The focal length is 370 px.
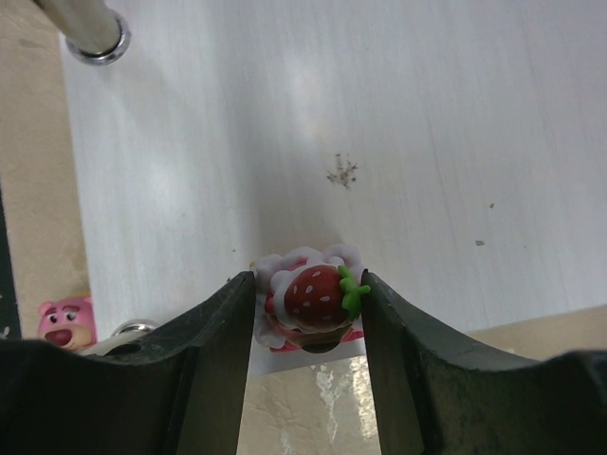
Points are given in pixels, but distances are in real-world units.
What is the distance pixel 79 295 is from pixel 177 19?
175mm

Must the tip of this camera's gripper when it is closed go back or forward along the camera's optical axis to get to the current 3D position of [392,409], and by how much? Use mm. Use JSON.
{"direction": "back", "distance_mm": 58}

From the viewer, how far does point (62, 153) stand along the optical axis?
0.796 ft

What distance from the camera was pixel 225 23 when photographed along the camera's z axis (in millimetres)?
192

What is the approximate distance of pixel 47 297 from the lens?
23.4 centimetres

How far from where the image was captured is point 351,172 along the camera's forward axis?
0.190 m

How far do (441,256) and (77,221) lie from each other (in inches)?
8.82

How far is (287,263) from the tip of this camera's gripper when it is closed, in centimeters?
1.1

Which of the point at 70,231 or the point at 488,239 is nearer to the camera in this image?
the point at 488,239

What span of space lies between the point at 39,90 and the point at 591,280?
0.352 meters

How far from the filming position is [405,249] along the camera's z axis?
18.8 centimetres

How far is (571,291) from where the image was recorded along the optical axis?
0.626 feet

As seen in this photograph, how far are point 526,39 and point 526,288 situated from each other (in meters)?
0.135

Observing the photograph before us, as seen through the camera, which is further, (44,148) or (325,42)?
(44,148)

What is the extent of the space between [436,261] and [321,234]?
0.197 feet

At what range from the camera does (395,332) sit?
0.088 metres

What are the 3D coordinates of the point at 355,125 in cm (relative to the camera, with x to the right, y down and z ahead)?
(2.3, -5.6, 19.2)

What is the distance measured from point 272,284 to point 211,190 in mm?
71

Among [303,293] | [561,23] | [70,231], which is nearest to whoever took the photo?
[303,293]

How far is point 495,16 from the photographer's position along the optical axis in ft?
0.662

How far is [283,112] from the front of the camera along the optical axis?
190 millimetres

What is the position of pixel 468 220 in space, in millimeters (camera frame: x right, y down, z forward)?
(81, -7, 191)

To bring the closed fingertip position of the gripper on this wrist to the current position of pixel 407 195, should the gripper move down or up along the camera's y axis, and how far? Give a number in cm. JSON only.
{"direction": "up", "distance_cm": 3.7}

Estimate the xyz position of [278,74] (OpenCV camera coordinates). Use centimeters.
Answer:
(-1.7, -8.2, 19.2)

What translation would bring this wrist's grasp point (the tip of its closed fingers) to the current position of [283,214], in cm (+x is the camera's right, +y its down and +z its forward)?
(-1.2, -2.7, 3.6)

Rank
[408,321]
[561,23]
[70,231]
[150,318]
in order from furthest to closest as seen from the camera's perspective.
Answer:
[70,231]
[561,23]
[150,318]
[408,321]

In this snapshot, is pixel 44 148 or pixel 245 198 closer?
pixel 245 198
